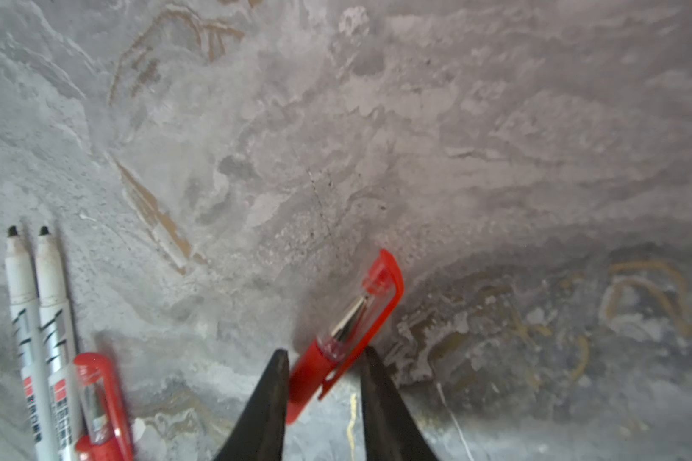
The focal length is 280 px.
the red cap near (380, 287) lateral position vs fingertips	17 millimeters to the right
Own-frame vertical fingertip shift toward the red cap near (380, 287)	up
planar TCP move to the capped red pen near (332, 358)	1 millimeter to the right, then 3 millimeters up
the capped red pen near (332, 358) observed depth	94 millimeters
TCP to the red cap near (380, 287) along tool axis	8 millimeters
